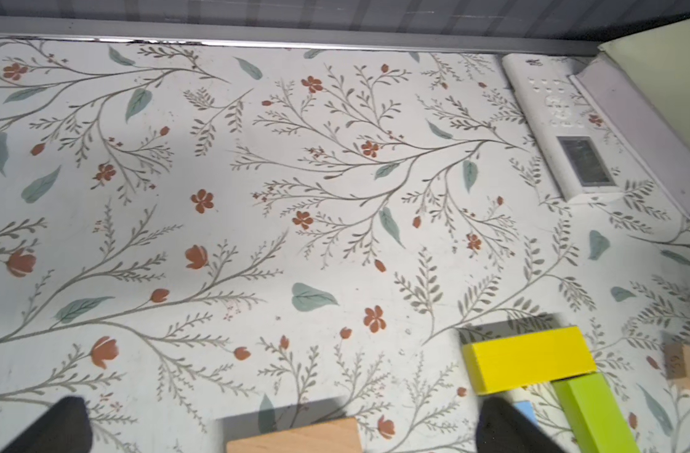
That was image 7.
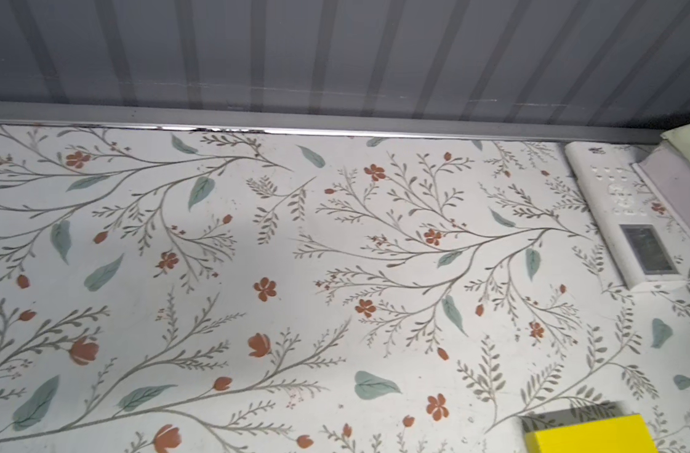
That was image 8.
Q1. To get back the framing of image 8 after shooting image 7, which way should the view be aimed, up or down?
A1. up

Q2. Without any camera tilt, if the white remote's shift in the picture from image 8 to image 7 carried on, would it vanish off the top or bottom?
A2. top

